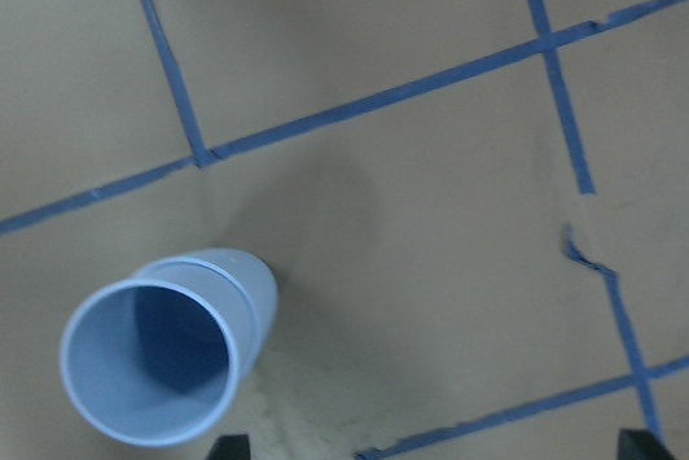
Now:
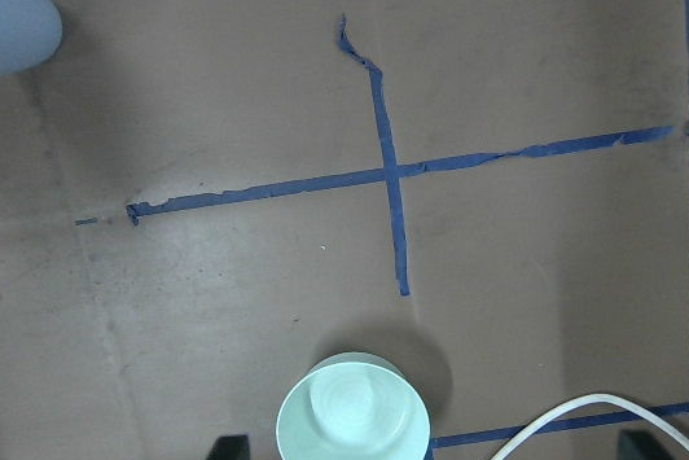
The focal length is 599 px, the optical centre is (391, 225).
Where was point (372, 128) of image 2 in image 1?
[613, 334]
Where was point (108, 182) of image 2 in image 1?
[332, 432]
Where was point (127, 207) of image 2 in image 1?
[355, 456]
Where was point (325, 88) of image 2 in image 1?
[557, 300]
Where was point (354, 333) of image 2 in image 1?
out of view
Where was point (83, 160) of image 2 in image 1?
[305, 413]
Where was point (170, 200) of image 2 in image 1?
[399, 441]
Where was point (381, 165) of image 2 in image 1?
[627, 370]
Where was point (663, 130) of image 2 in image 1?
out of view
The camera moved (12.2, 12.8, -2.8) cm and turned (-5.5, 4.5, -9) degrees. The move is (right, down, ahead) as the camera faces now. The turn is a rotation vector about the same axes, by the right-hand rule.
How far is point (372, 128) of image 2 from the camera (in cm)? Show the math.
In image 1: (613, 334)
Lens distortion: small
Without the rotation = (613, 334) rotated by (5.5, -4.5, 9) degrees = (544, 302)
Disparity in y = 302 - 128 = 174 px
Pixels from centre = 302 - 225 = 77 px
Depth = (focal length * move down - pixels from centre * move ahead) / disparity = (599 * 12.8 - 77 * (-2.8)) / 174 = (7667.2 - (-215.6)) / 174 = 7882.8 / 174 = 45.3 cm
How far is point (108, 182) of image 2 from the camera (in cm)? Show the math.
In image 1: (332, 432)
Lens distortion: small
Without the rotation = (332, 432) rotated by (5.5, -4.5, 9) degrees = (260, 357)
Disparity in y = 357 - 182 = 175 px
Pixels from centre = 357 - 225 = 132 px
Depth = (focal length * move down - pixels from centre * move ahead) / disparity = (599 * 12.8 - 132 * (-2.8)) / 175 = (7667.2 - (-369.6)) / 175 = 8036.8 / 175 = 45.9 cm
